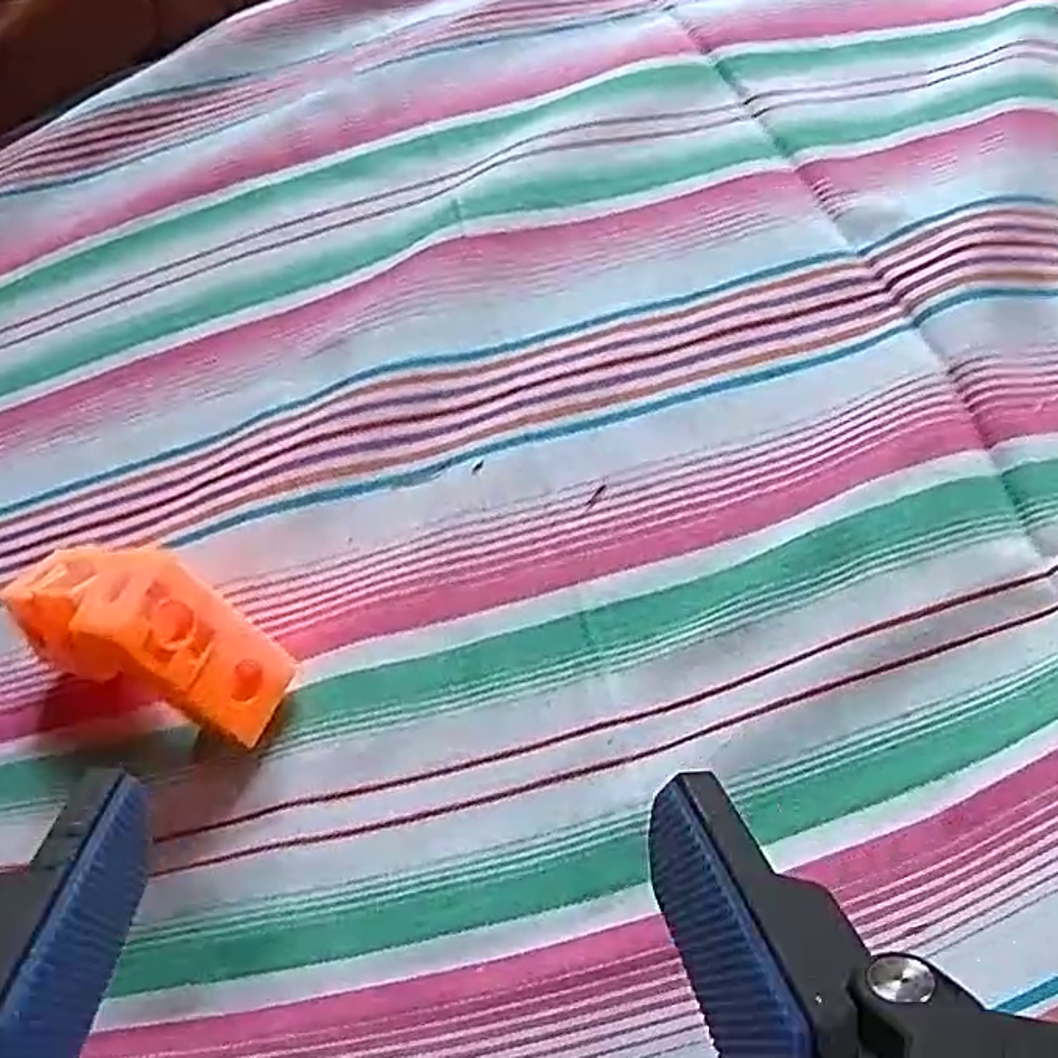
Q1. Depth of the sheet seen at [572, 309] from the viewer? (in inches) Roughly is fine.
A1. 9 inches.

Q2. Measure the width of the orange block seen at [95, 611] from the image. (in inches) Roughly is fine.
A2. 1 inch.

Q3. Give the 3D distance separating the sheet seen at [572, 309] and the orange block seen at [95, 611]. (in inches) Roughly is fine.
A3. 5 inches.

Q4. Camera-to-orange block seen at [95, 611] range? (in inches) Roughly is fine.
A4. 7 inches.

